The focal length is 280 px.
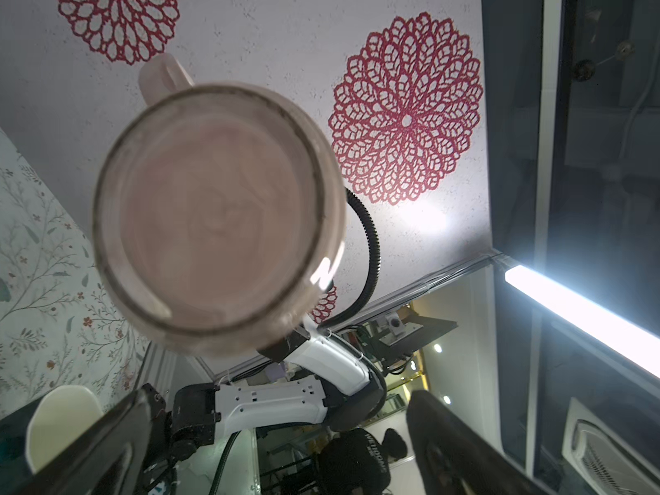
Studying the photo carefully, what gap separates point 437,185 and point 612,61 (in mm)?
1519

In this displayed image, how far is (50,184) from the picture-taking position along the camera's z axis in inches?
19.05

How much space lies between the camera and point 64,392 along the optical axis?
23.3 cm

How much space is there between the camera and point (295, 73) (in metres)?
0.57

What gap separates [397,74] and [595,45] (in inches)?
64.33

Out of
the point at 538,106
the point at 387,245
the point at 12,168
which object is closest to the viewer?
the point at 12,168

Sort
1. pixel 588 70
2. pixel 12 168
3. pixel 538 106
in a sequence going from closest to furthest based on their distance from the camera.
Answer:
pixel 12 168
pixel 588 70
pixel 538 106

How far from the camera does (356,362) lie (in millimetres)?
483

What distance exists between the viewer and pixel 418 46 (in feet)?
2.10

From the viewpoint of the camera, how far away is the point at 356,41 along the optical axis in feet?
1.94

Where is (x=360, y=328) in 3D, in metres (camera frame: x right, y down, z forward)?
(0.087, 0.241, 0.919)

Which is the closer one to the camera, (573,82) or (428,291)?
(428,291)

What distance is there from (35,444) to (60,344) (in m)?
0.20

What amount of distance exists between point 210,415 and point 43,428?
231 mm

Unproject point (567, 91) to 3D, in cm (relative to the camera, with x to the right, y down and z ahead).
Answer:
(127.6, -80.3, 178.3)

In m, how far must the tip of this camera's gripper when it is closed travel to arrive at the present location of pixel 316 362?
0.36

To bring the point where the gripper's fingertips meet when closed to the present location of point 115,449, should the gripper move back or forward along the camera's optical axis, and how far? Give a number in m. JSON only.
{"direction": "back", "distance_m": 0.028}

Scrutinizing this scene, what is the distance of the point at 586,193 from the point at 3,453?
2.58m

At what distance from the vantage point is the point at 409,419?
0.324 feet

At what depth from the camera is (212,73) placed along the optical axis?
517 millimetres

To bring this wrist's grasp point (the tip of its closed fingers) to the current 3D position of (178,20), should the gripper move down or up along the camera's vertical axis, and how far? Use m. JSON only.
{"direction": "up", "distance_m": 0.443}

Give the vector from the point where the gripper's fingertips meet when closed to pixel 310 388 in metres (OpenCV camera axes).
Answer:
(-0.022, 0.190, 0.415)

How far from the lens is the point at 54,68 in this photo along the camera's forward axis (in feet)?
1.39

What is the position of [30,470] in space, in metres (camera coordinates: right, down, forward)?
(-0.238, 0.168, 0.184)

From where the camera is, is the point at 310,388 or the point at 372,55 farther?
the point at 372,55

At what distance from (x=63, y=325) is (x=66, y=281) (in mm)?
77

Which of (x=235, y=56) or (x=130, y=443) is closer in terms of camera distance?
(x=130, y=443)
